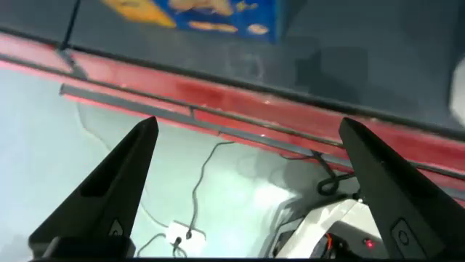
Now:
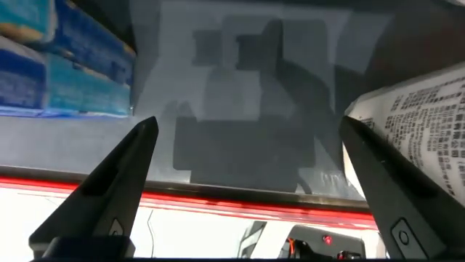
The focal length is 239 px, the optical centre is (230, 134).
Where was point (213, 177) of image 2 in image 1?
[336, 95]
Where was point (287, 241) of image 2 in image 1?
[325, 236]
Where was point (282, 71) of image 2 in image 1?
[408, 22]
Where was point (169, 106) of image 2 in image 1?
[310, 39]
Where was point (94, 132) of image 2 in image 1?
[250, 50]
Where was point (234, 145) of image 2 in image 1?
[357, 73]
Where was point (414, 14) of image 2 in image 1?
out of view
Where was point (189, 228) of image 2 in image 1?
[230, 206]
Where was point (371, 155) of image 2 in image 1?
on the gripper
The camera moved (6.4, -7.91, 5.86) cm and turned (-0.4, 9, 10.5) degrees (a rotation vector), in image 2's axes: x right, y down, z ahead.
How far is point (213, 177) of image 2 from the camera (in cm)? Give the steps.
Same point in image 1: (336, 95)
Lens distortion: small
With the camera's turn undone = (336, 95) rotated by (0.4, -9, -10.5) degrees = (286, 81)
Parallax in y = 81 − 177 = -96 px
Pixels from centre = 81 − 134 = -53 px
Depth = (focal length × move down − pixels from centre × move ahead) ÷ parallax = (239 × (-7.91) − (-53) × 5.86) ÷ (-96) = (-1890.49 − (-310.58)) ÷ (-96) = -1579.91 ÷ (-96) = 16.5 cm
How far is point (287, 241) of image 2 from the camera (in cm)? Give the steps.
Same point in image 1: (325, 236)
Lens distortion: small
With the camera's turn undone = (325, 236) rotated by (0.4, -9, -10.5) degrees = (299, 214)
Parallax in y = 214 − 241 = -27 px
Pixels from centre = 214 − 134 = 80 px
Depth = (focal length × move down − pixels from centre × move ahead) ÷ parallax = (239 × (-7.91) − 80 × 5.86) ÷ (-27) = (-1890.49 − 468.8) ÷ (-27) = -2359.29 ÷ (-27) = 87.4 cm
